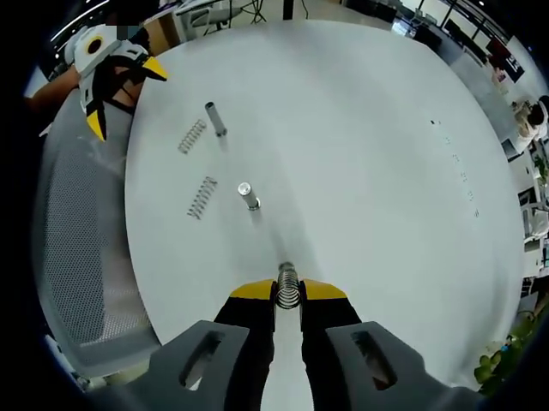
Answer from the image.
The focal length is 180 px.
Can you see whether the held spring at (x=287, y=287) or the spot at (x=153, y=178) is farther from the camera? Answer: spot at (x=153, y=178)
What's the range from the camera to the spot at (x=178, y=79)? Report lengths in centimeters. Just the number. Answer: 27.3
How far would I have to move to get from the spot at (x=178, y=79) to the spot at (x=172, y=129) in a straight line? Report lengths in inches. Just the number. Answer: 6.2
